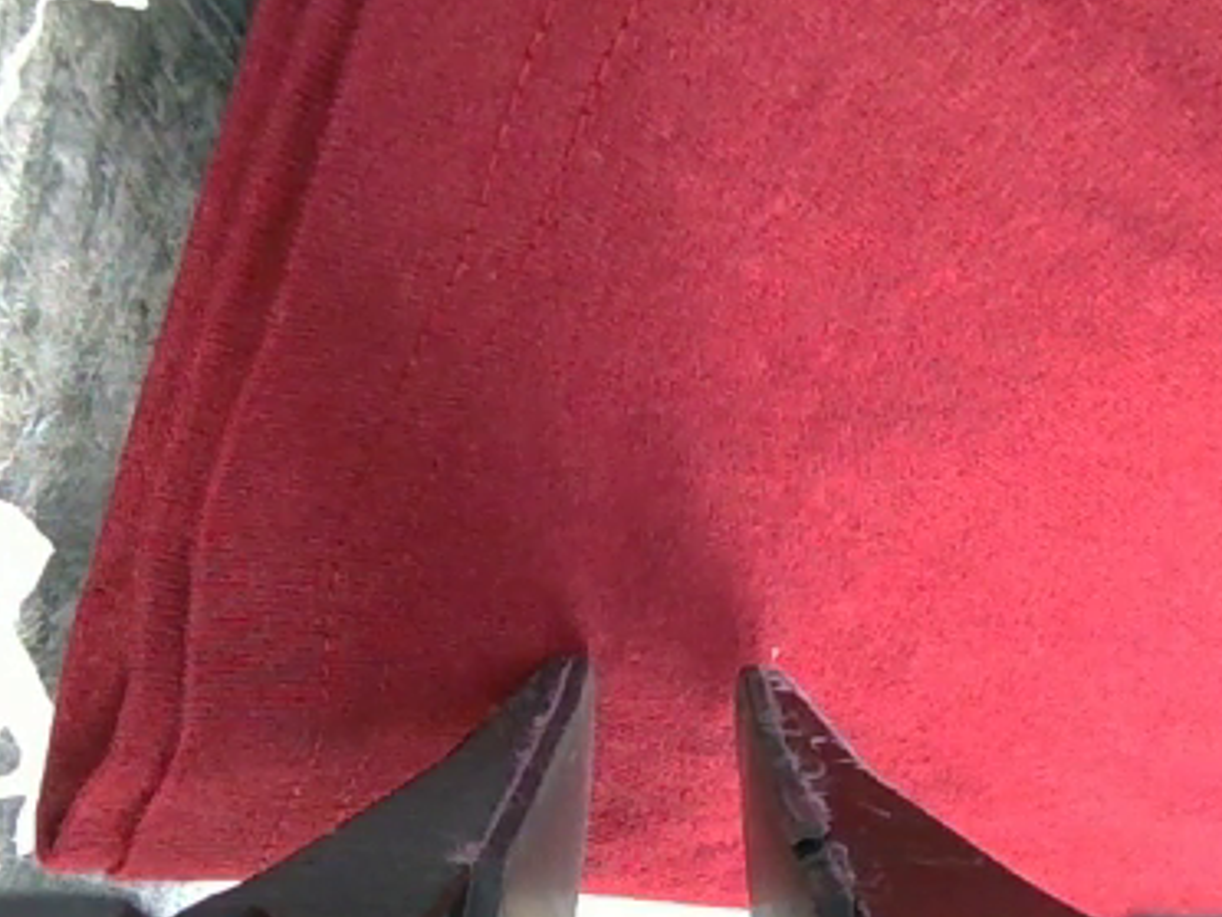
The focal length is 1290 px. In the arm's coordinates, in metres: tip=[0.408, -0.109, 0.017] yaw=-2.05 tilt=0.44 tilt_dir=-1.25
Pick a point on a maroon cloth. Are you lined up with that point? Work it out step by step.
Maroon cloth: at (1036, 238)
Spot straight below the gripper: (644, 675)
Error right in the picture ≈ 0.042 m
Error up in the picture ≈ 0.050 m
Picture right, in the arm's axes = (cos(yaw), sin(yaw)) = (cos(-2.05), sin(-2.05)) = (-0.461, -0.887)
Picture up, in the arm's axes = (-sin(yaw), cos(yaw)) = (0.887, -0.461)
Move = error right × picture right + error up × picture up = 0.042 × (-0.461, -0.887) + 0.050 × (0.887, -0.461) = (0.025, -0.060) m
Target = tip + move = (0.408, -0.109) + (0.025, -0.060) = (0.433, -0.169) m
Length of the move = √(0.025² + (-0.060)²) = 0.065 m
Lined up (within 0.02 m)? 0.065 ≥ 0.02, so no
